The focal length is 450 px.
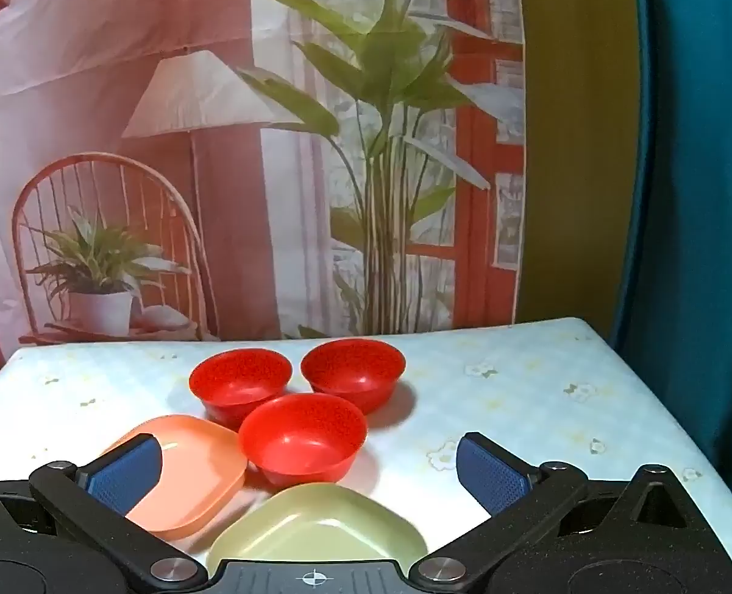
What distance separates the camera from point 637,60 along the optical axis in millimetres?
631

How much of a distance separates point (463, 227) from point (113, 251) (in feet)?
1.94

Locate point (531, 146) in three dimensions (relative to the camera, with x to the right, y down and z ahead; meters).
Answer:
(0.259, -0.233, 0.646)

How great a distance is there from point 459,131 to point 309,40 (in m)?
0.26

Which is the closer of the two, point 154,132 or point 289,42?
point 289,42

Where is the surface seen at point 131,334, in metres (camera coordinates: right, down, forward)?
(-0.433, 0.066, 0.767)

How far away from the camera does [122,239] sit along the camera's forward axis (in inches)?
27.47

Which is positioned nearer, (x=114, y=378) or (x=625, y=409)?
(x=625, y=409)

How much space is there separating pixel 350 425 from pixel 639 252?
647mm

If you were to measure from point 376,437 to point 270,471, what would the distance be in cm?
14.1

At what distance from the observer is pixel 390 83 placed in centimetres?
61.1

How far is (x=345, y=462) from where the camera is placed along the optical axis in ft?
1.21

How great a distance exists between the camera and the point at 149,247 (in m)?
0.71

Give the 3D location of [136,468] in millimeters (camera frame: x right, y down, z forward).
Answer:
(-59, 44, 101)

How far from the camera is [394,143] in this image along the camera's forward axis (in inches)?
25.47

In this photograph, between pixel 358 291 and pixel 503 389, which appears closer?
pixel 503 389

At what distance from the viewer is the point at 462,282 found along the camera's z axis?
725mm

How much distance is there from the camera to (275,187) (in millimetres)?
675

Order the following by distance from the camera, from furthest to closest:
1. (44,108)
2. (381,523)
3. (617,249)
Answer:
1. (617,249)
2. (44,108)
3. (381,523)

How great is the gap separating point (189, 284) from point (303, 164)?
0.934 feet

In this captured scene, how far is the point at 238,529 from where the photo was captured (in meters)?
0.32

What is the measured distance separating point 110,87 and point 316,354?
0.54 m

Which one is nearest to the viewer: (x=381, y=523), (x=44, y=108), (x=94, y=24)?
(x=381, y=523)
